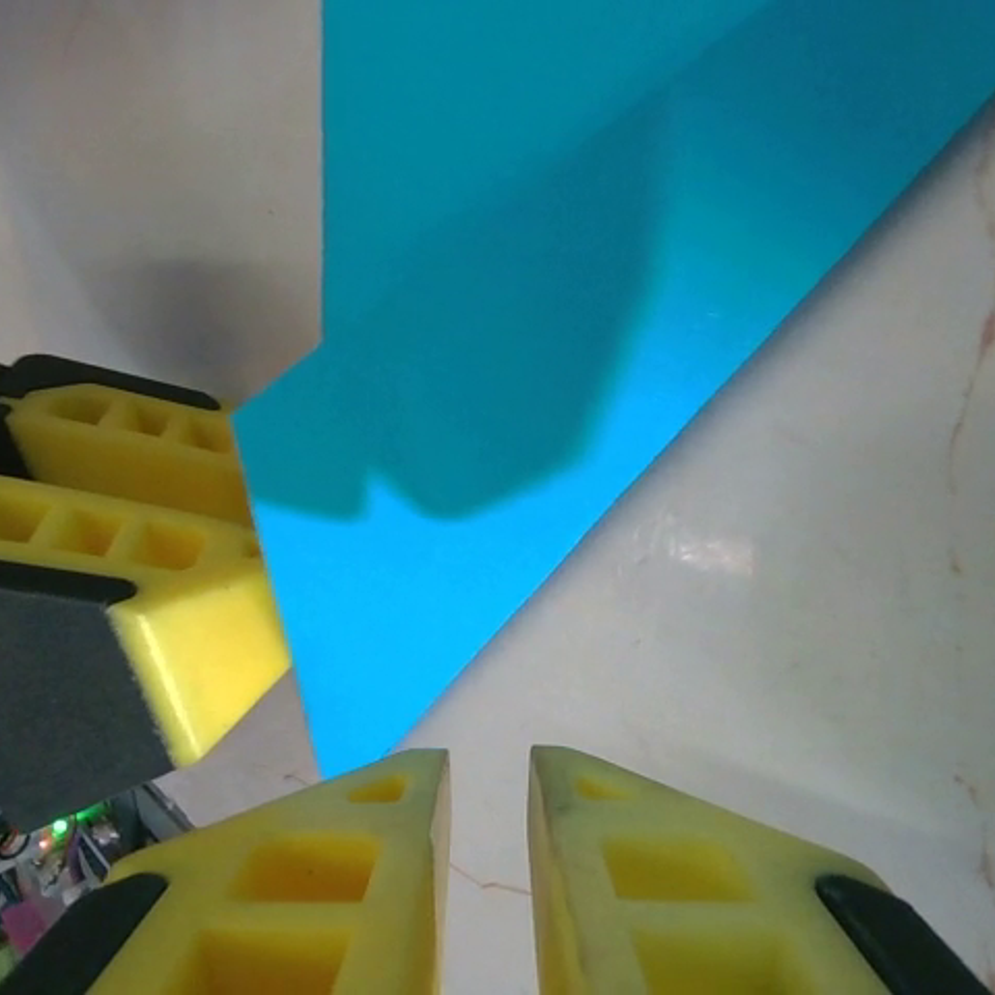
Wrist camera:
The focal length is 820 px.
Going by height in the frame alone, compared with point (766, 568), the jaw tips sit lower.
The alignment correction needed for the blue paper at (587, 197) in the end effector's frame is 1 cm to the right and 6 cm up.
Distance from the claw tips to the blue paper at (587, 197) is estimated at 7 cm.
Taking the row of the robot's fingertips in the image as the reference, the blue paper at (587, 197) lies above it.
